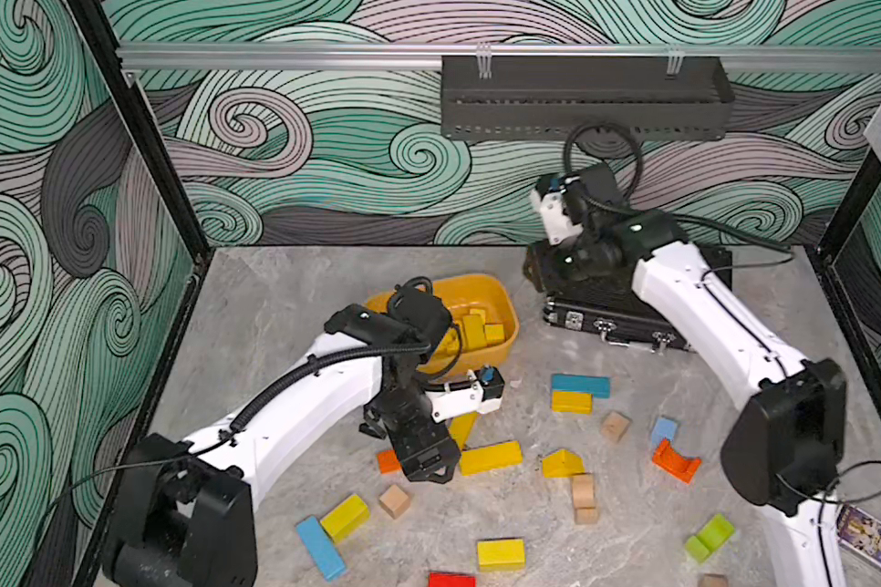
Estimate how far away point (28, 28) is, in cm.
82.0
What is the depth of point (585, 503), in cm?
91.6
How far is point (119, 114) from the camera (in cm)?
102.5
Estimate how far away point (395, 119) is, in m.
1.07
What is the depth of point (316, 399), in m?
0.54
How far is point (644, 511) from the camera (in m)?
0.91
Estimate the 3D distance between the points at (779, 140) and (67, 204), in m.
1.08
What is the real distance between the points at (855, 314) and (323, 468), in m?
0.96
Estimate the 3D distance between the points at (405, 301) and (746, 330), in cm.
34.6
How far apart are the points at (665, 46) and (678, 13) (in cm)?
4.6
